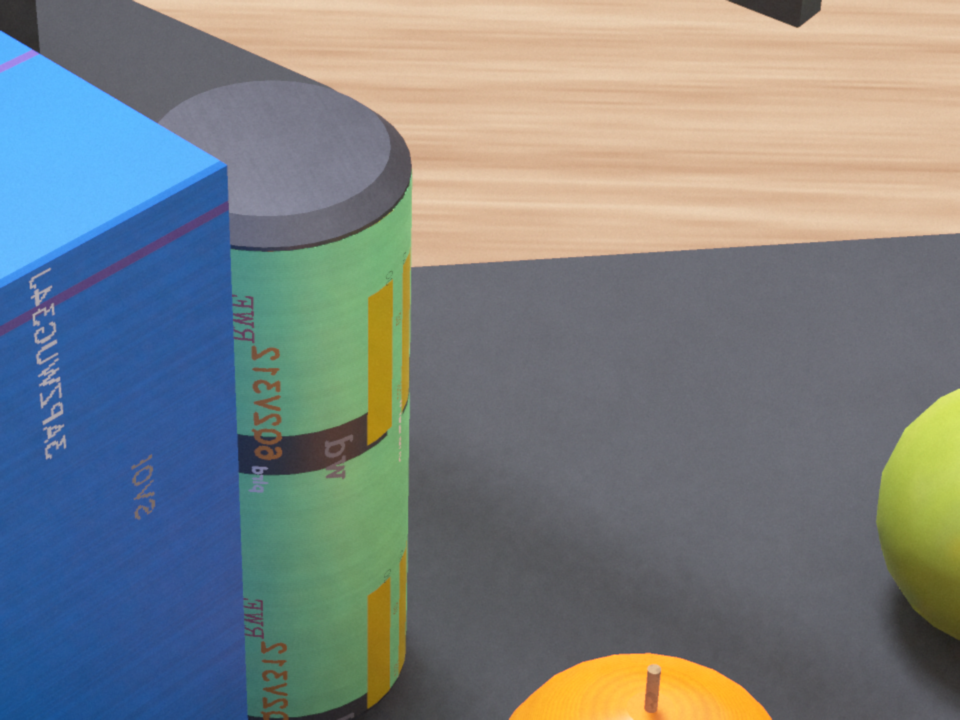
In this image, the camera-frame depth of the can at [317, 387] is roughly 20.6 inches.
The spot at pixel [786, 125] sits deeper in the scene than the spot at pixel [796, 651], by 6.5 inches.
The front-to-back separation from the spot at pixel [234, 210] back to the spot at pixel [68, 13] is 11.3 inches.
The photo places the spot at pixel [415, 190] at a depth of 29.3 inches.
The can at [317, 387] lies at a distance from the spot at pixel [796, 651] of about 5.7 inches.
